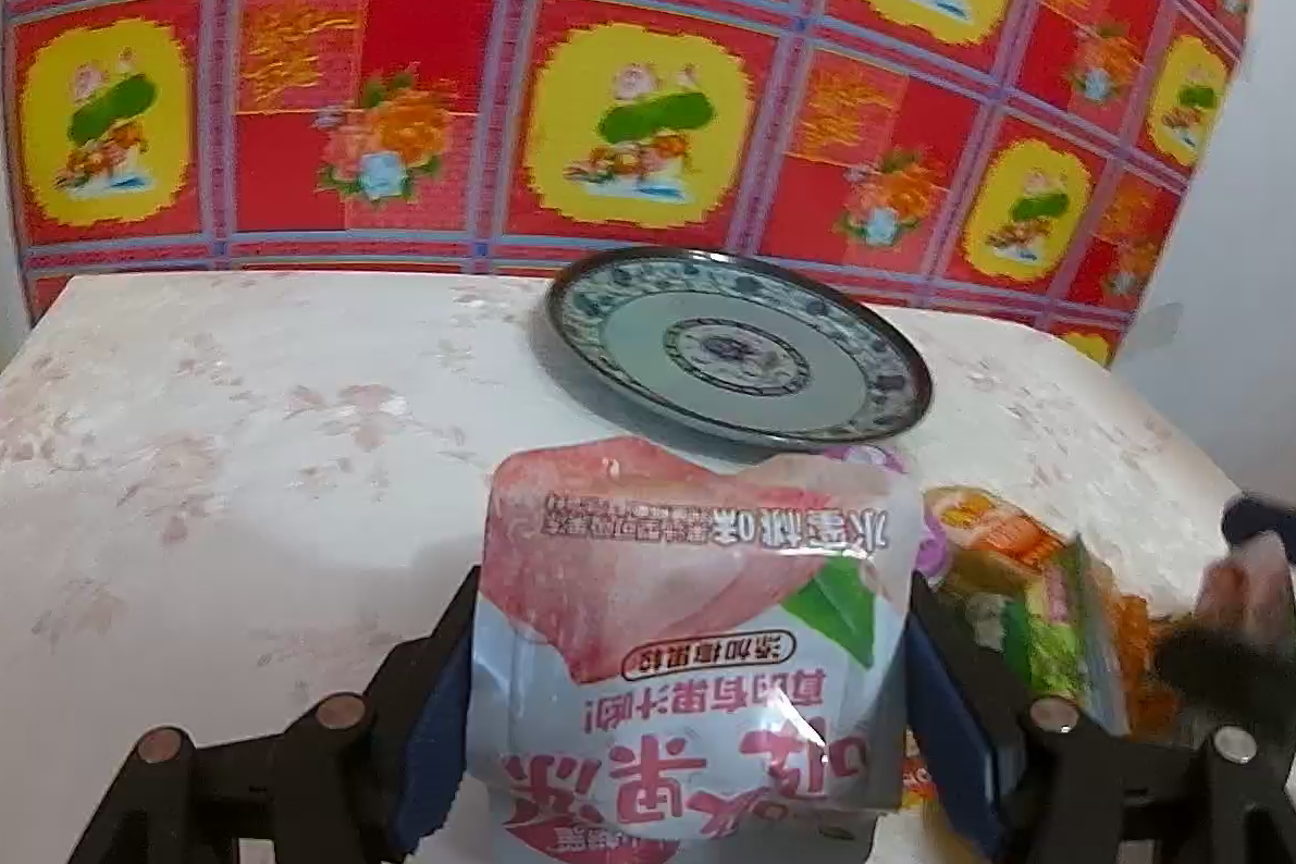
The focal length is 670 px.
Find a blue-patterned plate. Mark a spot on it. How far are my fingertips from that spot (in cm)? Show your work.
Where the fingertips would meet: pixel (691, 577), depth ≈ 13.1 cm
Blue-patterned plate: pixel (733, 347), depth ≈ 30.4 cm
Ahead = object depth − fingertip depth = 30.4 − 13.1 = 17.3 cm
Right of the fingertips ≈ 1.9 cm
Down from the fingertips ≈ -6.0 cm
Straight-line distance = √(ahead² + right² + down²) = √(17.3² + 1.9² + (-6.0)²) = 18.4 cm
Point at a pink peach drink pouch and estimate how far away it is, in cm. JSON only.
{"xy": [686, 642], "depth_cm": 9.5}
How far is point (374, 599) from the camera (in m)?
0.15
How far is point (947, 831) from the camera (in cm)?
13.1
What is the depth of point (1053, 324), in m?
0.51
